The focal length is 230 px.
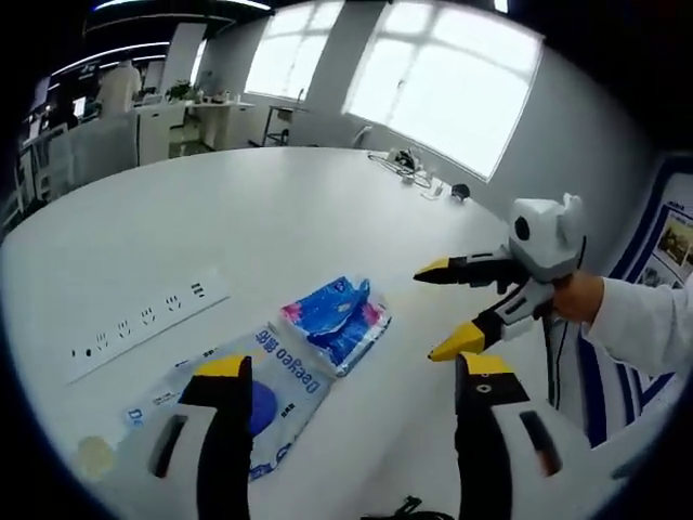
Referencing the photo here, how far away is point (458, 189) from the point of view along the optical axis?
1.240 m

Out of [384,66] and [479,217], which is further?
[384,66]

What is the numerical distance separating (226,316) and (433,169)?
1.507m

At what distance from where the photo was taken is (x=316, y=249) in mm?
407

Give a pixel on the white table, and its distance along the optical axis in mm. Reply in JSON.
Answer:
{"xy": [271, 205], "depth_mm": 477}

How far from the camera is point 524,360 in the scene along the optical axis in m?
0.346

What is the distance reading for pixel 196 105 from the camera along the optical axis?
1.762 metres

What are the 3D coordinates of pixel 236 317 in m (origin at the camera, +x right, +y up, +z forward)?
(-0.145, -0.074, 0.249)

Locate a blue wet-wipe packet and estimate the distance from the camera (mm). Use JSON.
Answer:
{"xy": [336, 320], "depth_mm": 273}

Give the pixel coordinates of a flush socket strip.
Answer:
[141,325]

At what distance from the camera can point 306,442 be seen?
0.546 ft

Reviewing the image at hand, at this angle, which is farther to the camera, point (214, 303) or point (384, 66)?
point (384, 66)

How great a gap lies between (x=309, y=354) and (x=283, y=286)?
0.406ft

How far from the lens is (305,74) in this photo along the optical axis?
2266 millimetres

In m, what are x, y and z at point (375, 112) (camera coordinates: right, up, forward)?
(0.220, 1.543, 2.052)

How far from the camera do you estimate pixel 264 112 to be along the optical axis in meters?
2.771

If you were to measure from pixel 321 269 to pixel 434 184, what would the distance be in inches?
46.21

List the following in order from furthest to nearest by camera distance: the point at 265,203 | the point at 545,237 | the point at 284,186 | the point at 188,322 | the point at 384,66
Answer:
the point at 384,66, the point at 284,186, the point at 265,203, the point at 188,322, the point at 545,237

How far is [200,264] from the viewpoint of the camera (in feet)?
0.938

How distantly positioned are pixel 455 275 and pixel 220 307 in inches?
11.56
